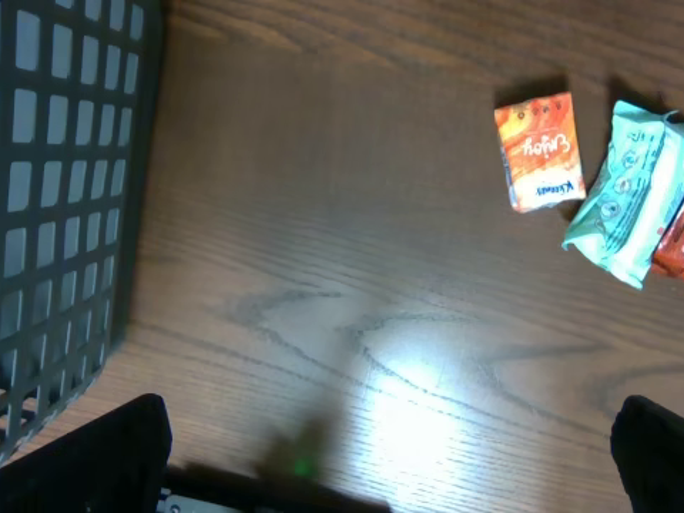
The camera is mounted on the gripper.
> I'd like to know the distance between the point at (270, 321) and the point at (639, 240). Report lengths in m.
0.293 meters.
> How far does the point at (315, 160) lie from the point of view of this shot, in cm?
37.2 centimeters.
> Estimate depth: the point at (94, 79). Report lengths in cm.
29.4 centimeters.
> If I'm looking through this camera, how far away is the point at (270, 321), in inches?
15.9 inches.
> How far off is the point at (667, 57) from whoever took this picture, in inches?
12.1 inches.
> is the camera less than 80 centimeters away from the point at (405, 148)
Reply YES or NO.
YES.
